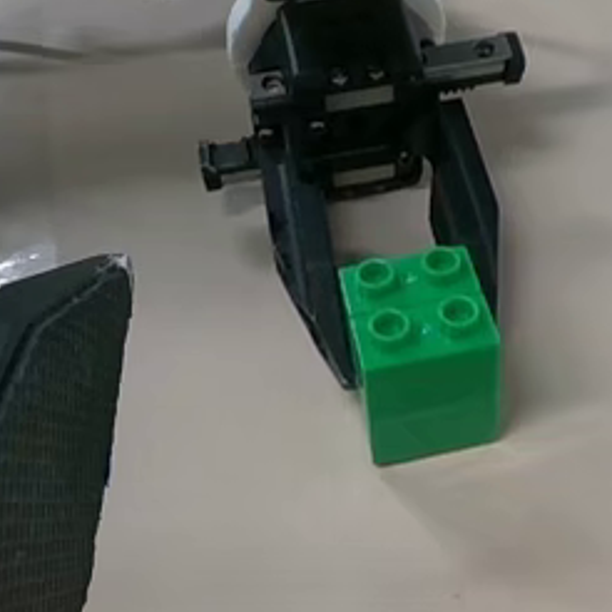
Input: In this image, is the green cube narrower than 1 centimetre?
[1] Yes [2] No
Output: 2
Input: length the green cube please
[1] 2.4 centimetres [2] 4.6 centimetres
Output: 2
